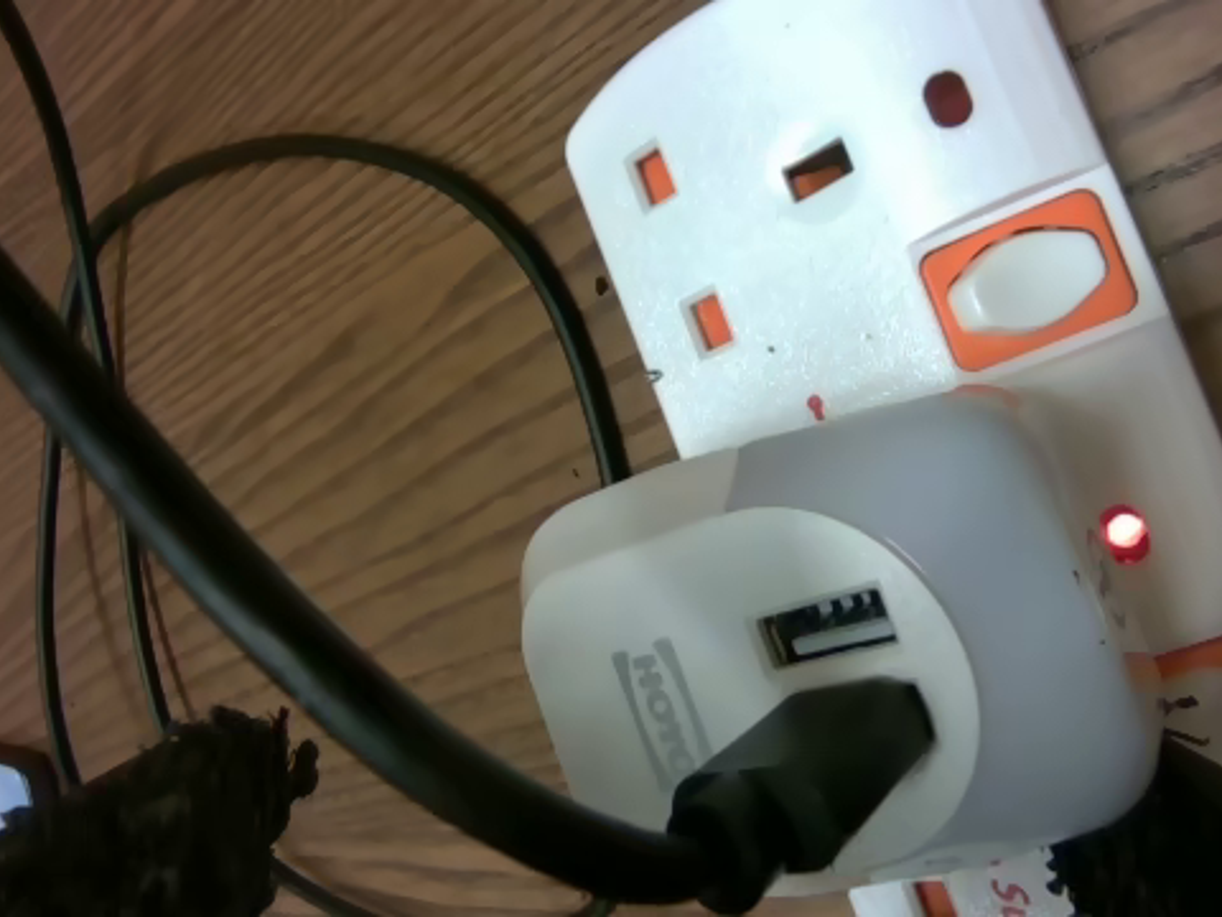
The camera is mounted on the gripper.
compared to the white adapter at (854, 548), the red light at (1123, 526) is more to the right in this shot.
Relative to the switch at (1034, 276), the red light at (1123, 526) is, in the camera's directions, 0.4 inches to the right, 1.1 inches down and 0.0 inches back.
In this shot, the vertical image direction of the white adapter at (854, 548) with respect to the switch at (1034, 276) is down.
